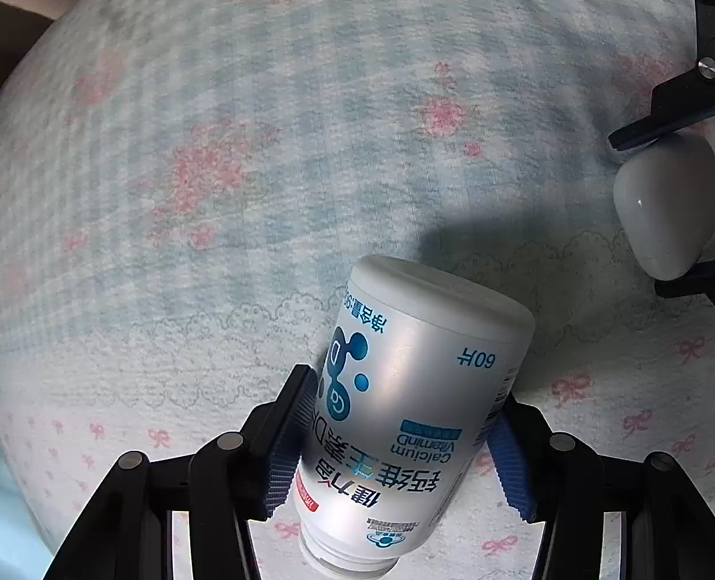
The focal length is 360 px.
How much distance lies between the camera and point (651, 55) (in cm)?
8.4

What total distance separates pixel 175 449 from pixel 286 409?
0.300ft

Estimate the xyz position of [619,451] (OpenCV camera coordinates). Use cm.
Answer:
(10.3, 6.7, 10.3)

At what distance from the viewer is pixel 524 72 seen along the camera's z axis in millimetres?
99

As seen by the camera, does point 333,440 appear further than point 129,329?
No

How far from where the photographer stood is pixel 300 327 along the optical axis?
0.121m

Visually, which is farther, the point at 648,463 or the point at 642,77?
the point at 642,77

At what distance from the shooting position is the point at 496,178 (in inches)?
4.13

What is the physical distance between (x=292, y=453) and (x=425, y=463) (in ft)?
0.118

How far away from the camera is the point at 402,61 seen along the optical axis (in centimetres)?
10.7

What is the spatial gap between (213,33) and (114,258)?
0.363 ft

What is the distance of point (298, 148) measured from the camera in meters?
0.117

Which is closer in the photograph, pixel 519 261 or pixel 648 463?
pixel 648 463

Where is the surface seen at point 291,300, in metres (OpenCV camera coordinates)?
(-0.023, 0.004, 0.121)

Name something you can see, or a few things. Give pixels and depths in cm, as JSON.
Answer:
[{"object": "white calcium vitamin bottle", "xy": [415, 393], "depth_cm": 7.0}]

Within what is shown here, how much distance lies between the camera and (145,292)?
13.5 cm

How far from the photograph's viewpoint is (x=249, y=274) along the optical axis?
4.87 inches

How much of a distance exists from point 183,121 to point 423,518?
166mm
